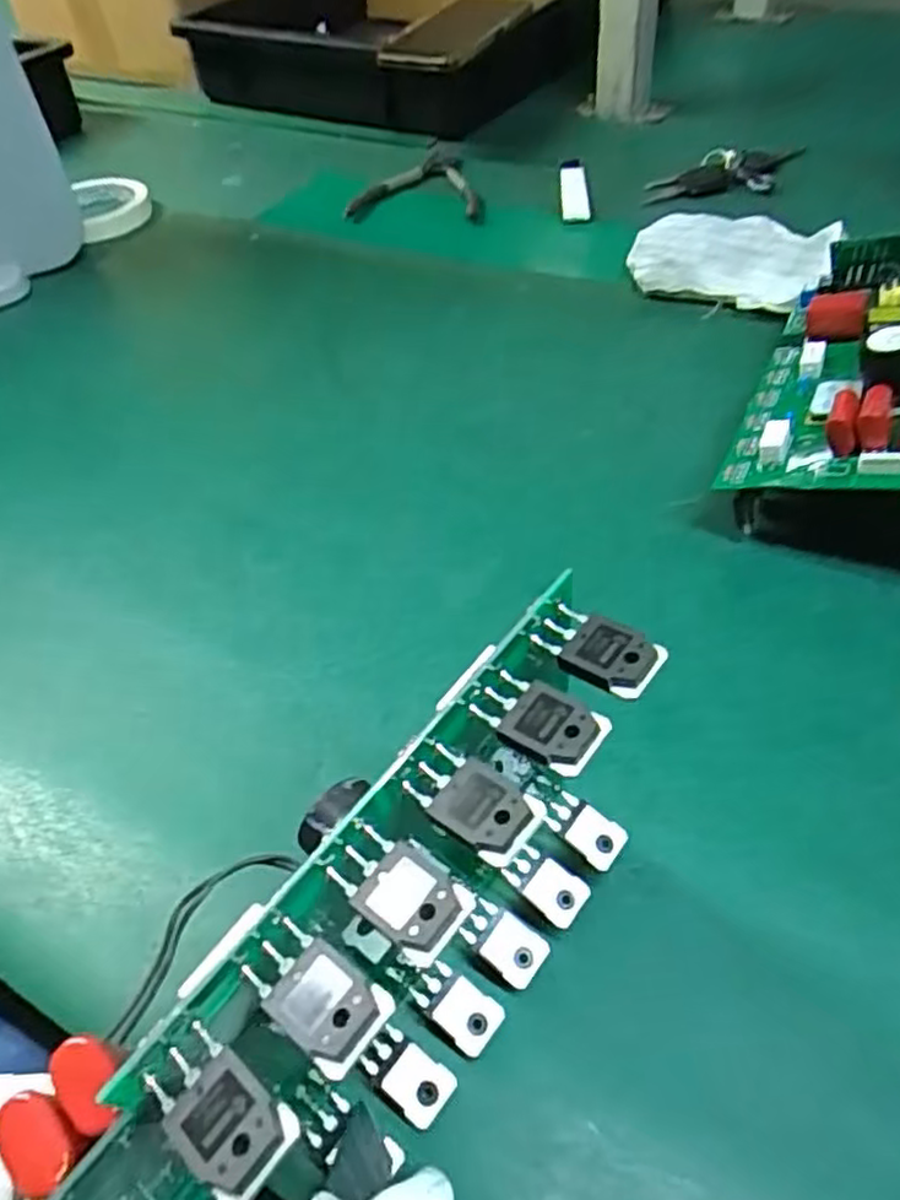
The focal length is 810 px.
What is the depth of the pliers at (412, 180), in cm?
71.3
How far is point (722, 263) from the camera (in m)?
0.536
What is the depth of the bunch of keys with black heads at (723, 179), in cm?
67.3
